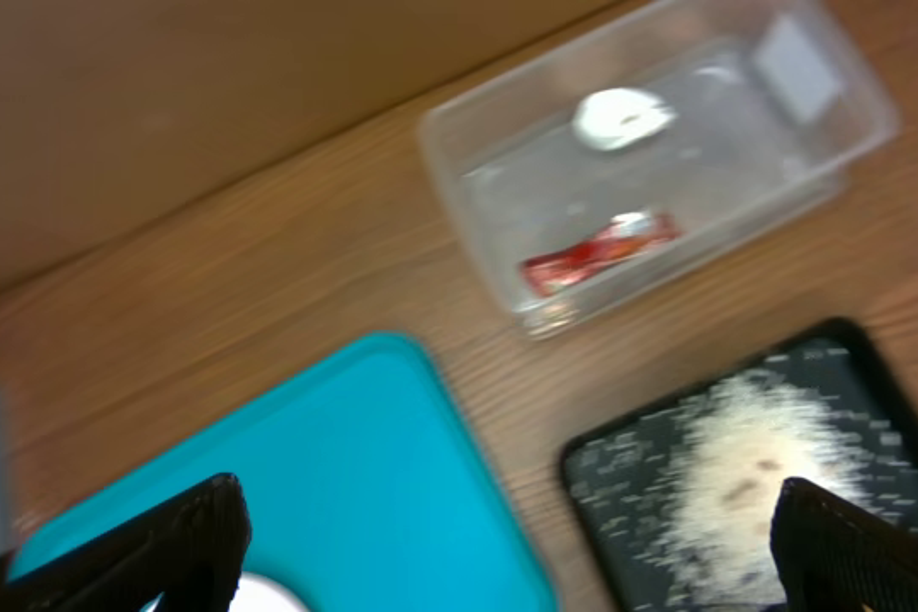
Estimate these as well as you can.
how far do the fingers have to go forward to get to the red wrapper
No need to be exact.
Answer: About 40 cm, forward only.
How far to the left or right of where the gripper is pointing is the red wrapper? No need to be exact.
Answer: Around 11 cm right.
